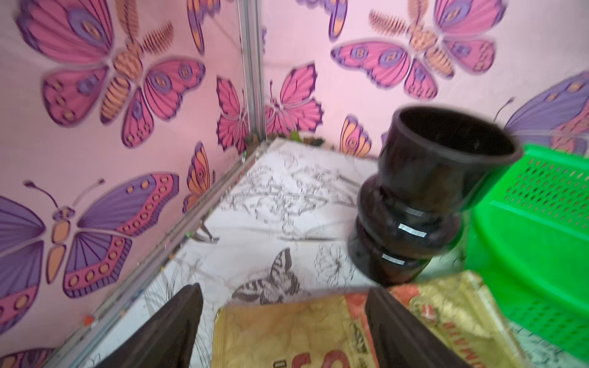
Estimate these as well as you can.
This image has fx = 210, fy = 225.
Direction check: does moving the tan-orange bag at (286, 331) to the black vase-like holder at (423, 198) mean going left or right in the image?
right
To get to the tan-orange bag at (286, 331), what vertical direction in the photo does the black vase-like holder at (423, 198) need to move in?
down
